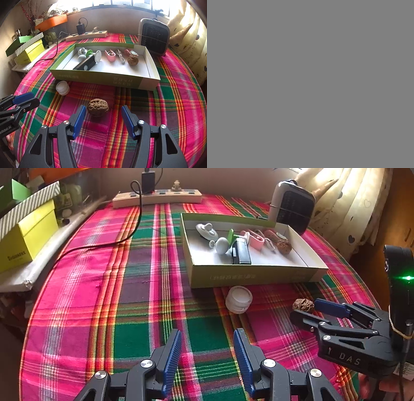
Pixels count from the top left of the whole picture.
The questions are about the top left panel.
**need width of the loose walnut at (x=98, y=107)**
Width-wise, the loose walnut at (x=98, y=107) comes in at 30 mm.

